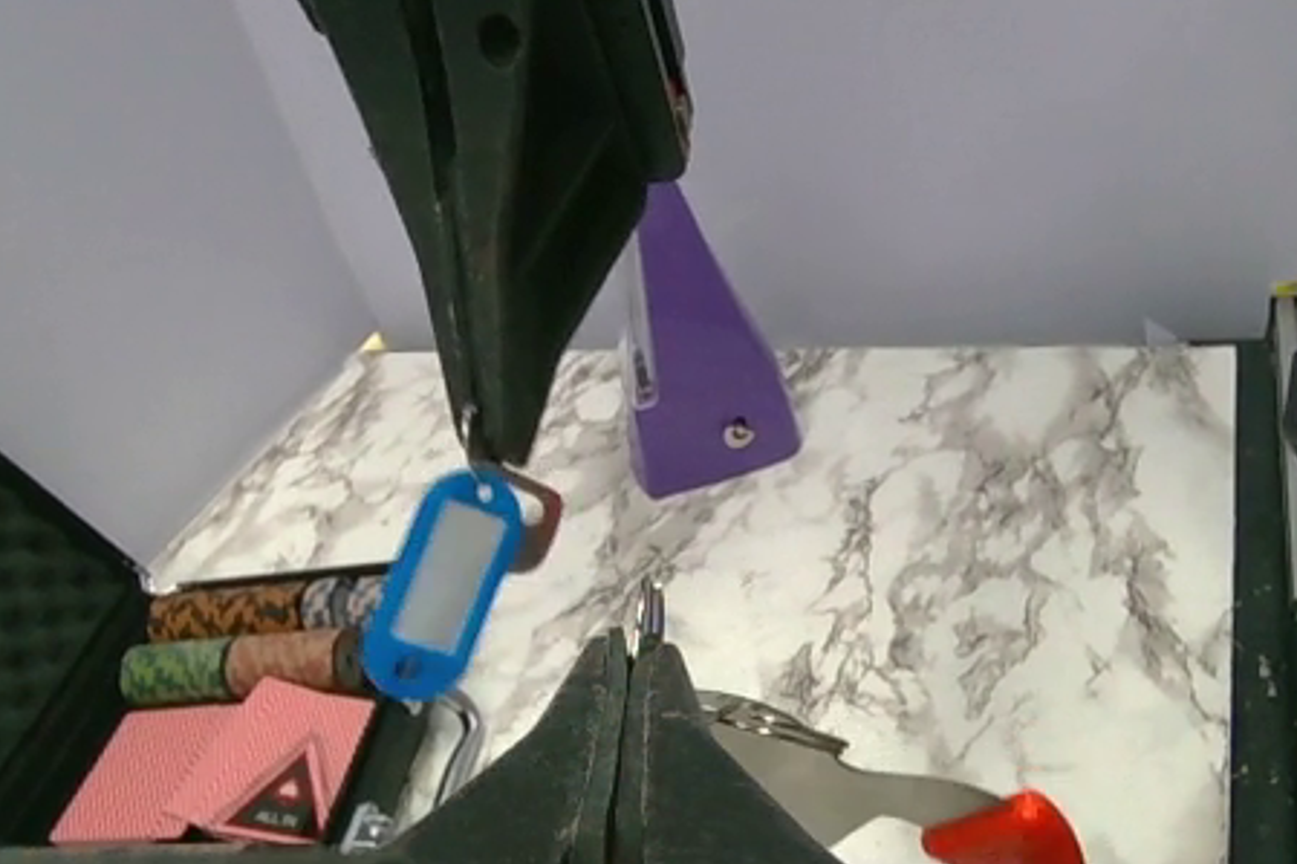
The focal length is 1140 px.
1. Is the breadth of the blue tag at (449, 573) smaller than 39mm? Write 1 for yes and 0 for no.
1
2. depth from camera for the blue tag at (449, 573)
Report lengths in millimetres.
226mm
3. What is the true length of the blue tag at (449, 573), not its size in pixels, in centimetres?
4.9cm
